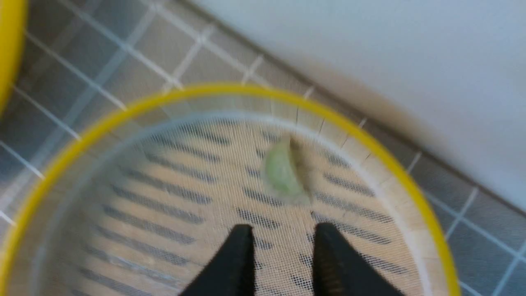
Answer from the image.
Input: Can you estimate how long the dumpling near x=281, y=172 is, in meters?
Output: 0.044 meters
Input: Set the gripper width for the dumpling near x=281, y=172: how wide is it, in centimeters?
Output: 2.4 centimeters
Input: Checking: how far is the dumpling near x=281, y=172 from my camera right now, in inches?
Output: 10.6 inches
